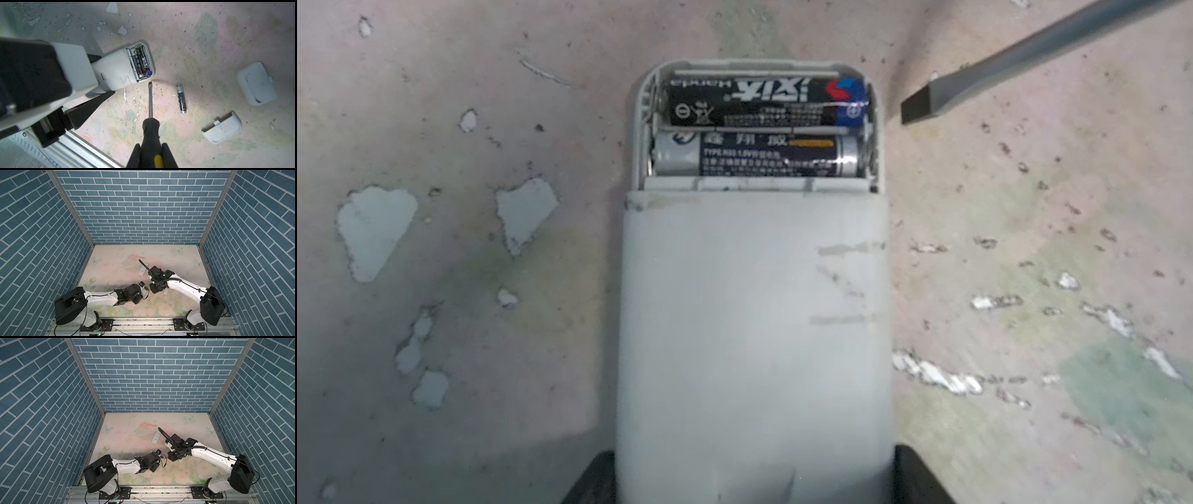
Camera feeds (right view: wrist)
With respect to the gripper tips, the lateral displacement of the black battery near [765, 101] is 4 mm right.
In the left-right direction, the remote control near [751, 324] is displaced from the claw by 1 mm right.
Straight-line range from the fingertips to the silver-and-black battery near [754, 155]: 60 mm.
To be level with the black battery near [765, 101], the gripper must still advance 33 mm.
